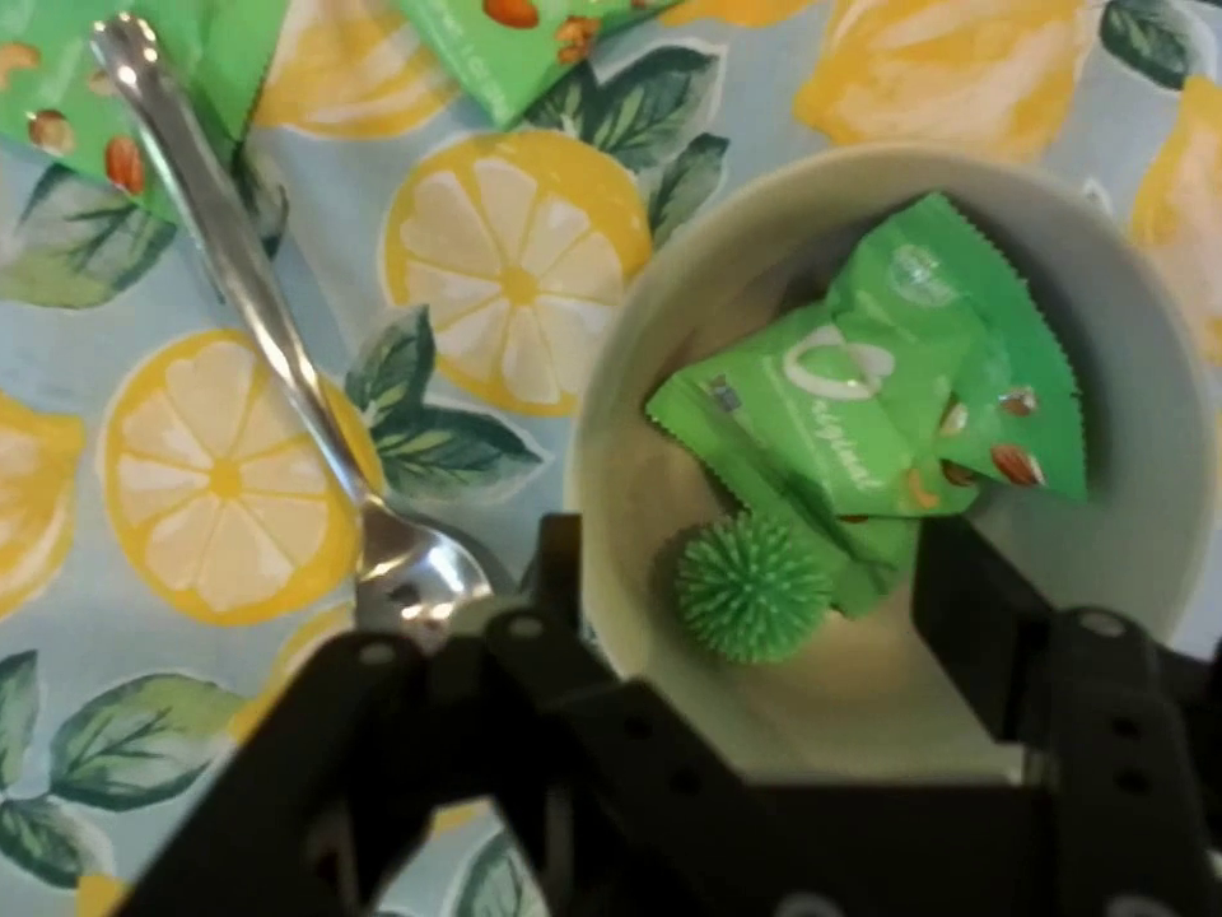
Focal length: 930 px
If the photo were flipped upside down, which of the green packet at pixel <507, 42> or the metal utensil at pixel <421, 577> would end up nearer the bottom edge?
1. the green packet 2. the metal utensil
1
Suppose something hits the metal utensil at pixel <421, 577> on the side next to the spiky green ball at pixel <750, 581>. Does the metal utensil at pixel <421, 577> move left or right in the image?
1. right 2. left
2
To retreat from the metal utensil at pixel <421, 577>, should a gripper at the image's centre head right or left in the picture?
1. right 2. left
1
If a gradient fades the image to black at its bottom edge, which of the metal utensil at pixel <421, 577> or the green packet at pixel <507, 42> would be dimmed more?
1. the metal utensil 2. the green packet
1
